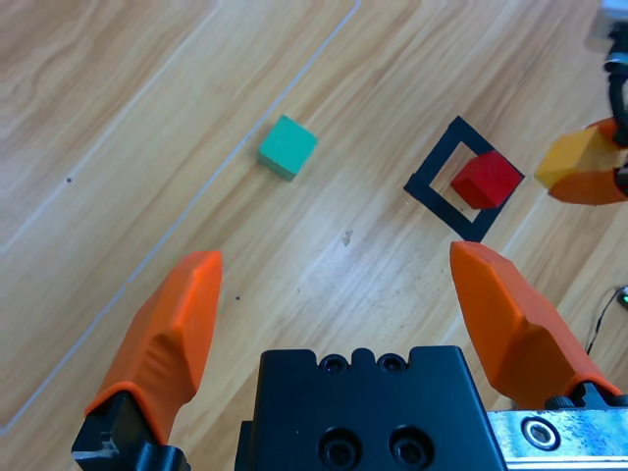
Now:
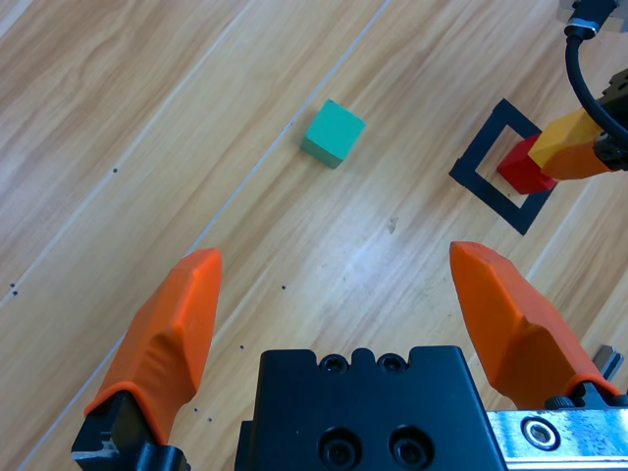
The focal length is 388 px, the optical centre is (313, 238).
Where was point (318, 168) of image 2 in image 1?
[274, 181]
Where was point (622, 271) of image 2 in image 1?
[569, 284]
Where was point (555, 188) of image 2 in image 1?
[507, 204]
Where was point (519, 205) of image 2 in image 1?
[471, 219]
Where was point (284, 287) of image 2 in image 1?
[238, 298]
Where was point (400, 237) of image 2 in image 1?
[355, 250]
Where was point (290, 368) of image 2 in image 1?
on the gripper
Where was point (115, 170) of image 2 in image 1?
[68, 180]
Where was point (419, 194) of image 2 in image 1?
[374, 208]
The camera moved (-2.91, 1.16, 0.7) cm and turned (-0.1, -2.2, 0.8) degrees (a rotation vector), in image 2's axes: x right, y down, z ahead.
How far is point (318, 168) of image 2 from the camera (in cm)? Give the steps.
In image 1: (274, 181)
Lens distortion: small
Corrected for the turn = (274, 181) rotated by (0.1, 2.2, -0.8) degrees = (288, 181)
Disparity in x = 288 - 318 = -30 px
Pixels from centre = 288 - 313 = -25 px
Depth = (focal length · move right - pixels from centre · move ahead) / disparity = (388 · (-2.91) - (-25) · 0.7) / (-30) = (-1129.08 - (-17.5)) / (-30) = -1111.58 / (-30) = 37.1 cm
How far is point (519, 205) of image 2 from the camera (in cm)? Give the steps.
In image 1: (471, 219)
Lens distortion: small
Corrected for the turn = (471, 219) rotated by (0.1, 2.2, -0.8) degrees = (488, 216)
Disparity in x = 488 - 519 = -31 px
Pixels from centre = 488 - 313 = 175 px
Depth = (focal length · move right - pixels from centre · move ahead) / disparity = (388 · (-2.91) - 175 · 0.7) / (-31) = (-1129.08 - 122.5) / (-31) = -1251.58 / (-31) = 40.4 cm
